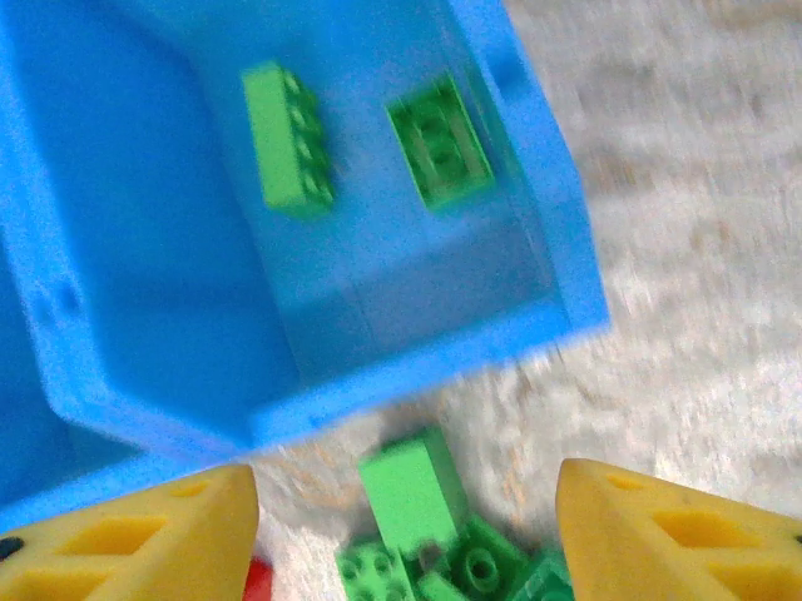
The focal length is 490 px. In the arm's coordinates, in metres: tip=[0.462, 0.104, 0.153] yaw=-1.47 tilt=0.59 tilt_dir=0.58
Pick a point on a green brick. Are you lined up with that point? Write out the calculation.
Green brick: at (416, 495)
Going straight down, the gripper lands at: (493, 398)
Error right in the picture ≈ -0.029 m
Error up in the picture ≈ -0.036 m
Picture right, in the arm's axes = (cos(yaw), sin(yaw)) = (cos(-1.47), sin(-1.47)) = (0.101, -0.995)
Picture up, in the arm's axes = (-sin(yaw), cos(yaw)) = (0.995, 0.101)
Move = error right × picture right + error up × picture up = -0.029 × (0.101, -0.995) + (-0.036) × (0.995, 0.101) = (-0.039, 0.025) m
New position = tip + move = (0.462, 0.104) + (-0.039, 0.025) = (0.423, 0.129) m
Length of the move = √((-0.039)² + 0.025²) = 0.046 m
Lined up (within 0.02 m)? 0.046 ≥ 0.02, so no
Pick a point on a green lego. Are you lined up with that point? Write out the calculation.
Green lego: at (282, 109)
Going straight down, the gripper lands at: (493, 398)
Error right in the picture ≈ -0.083 m
Error up in the picture ≈ 0.130 m
Picture right, in the arm's axes = (cos(yaw), sin(yaw)) = (cos(-1.47), sin(-1.47)) = (0.101, -0.995)
Picture up, in the arm's axes = (-sin(yaw), cos(yaw)) = (0.995, 0.101)
Move = error right × picture right + error up × picture up = -0.083 × (0.101, -0.995) + 0.130 × (0.995, 0.101) = (0.121, 0.096) m
New position = tip + move = (0.462, 0.104) + (0.121, 0.096) = (0.583, 0.200) m
Length of the move = √(0.121² + 0.096²) = 0.154 m
Lined up (within 0.02 m)? 0.154 ≥ 0.02, so no
